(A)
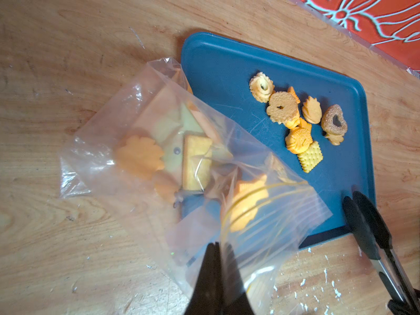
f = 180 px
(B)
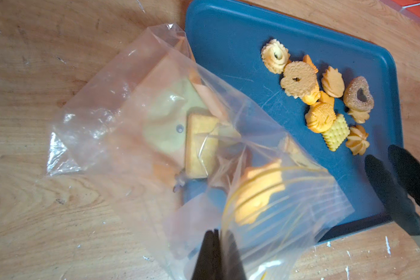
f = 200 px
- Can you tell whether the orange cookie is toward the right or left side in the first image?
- right
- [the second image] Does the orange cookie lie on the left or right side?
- right
